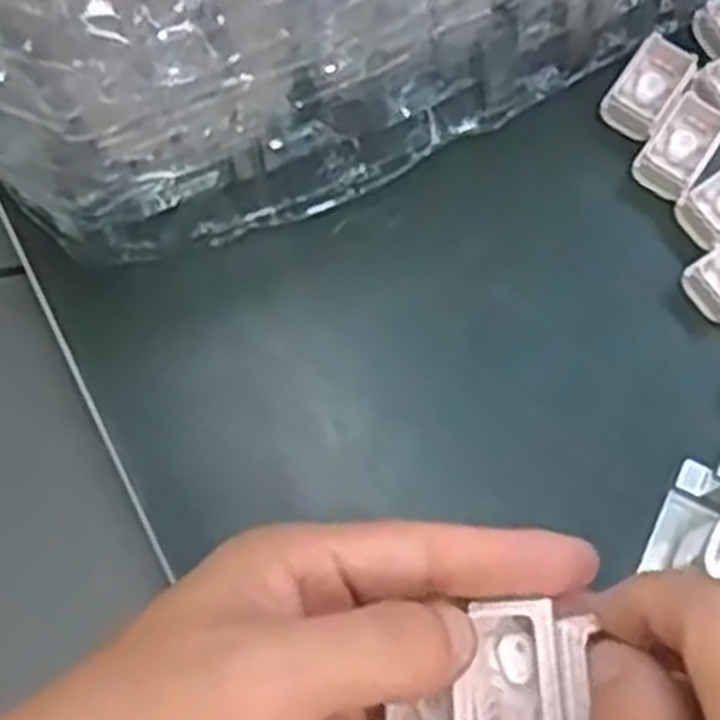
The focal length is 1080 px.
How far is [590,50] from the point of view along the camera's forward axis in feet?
1.274

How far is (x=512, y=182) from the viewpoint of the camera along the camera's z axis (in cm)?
38.0

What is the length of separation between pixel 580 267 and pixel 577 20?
0.085 m

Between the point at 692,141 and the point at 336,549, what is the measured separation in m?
0.209

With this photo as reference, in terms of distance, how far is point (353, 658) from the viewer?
241 mm

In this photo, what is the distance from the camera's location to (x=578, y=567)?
0.280 m

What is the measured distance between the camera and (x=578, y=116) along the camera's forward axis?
0.387 meters

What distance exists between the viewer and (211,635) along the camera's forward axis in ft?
0.787

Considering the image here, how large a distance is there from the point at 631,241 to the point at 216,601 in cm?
20.5

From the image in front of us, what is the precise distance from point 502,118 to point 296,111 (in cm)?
8.4

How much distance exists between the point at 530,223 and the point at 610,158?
3.9 centimetres

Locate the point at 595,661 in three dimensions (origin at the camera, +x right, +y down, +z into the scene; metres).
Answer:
(0.057, 0.072, 0.260)

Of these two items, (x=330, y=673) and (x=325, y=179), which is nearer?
(x=330, y=673)

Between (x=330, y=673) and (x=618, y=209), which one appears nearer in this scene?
(x=330, y=673)

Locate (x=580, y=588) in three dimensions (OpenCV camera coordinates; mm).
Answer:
(57, 59, 279)

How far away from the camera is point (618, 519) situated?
35.7 cm

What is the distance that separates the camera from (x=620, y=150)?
385 millimetres

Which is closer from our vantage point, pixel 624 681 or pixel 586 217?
pixel 624 681

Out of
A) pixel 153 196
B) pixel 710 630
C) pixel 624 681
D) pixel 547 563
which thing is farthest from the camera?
pixel 153 196

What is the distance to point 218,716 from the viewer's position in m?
0.230

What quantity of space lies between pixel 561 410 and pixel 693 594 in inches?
5.58

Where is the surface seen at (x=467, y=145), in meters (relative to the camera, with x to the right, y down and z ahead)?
(0.038, -0.077, 0.380)

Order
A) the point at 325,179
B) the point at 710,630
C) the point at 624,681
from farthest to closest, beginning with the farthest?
the point at 325,179 → the point at 624,681 → the point at 710,630
